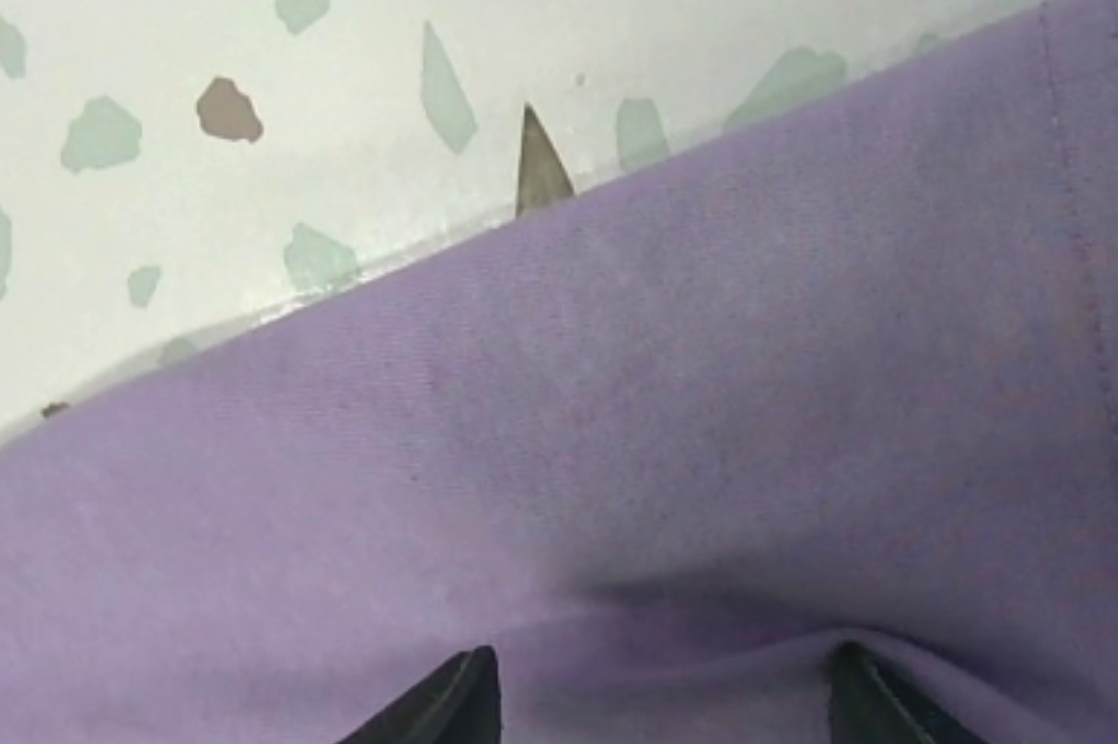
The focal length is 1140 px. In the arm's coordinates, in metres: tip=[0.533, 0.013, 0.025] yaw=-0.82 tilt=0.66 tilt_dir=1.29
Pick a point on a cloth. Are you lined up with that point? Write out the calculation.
Cloth: at (983, 369)
Going straight down, the gripper lands at: (695, 643)
Error right in the image: about 0.036 m
Error up in the image: about 0.042 m
Image right, in the arm's axes = (cos(yaw), sin(yaw)) = (cos(-0.82), sin(-0.82)) = (0.682, -0.731)
Image up, in the arm's axes = (-sin(yaw), cos(yaw)) = (0.731, 0.682)
Move = error right * image right + error up * image up = 0.036 * (0.682, -0.731) + 0.042 * (0.731, 0.682) = (0.055, 0.002) m
New position = tip + move = (0.533, 0.013) + (0.055, 0.002) = (0.588, 0.015) m
Distance to move = sqrt(0.055^2 + 0.002^2) = 0.055 m
Lined up (within 0.02 m)? 0.055 >= 0.02, so no
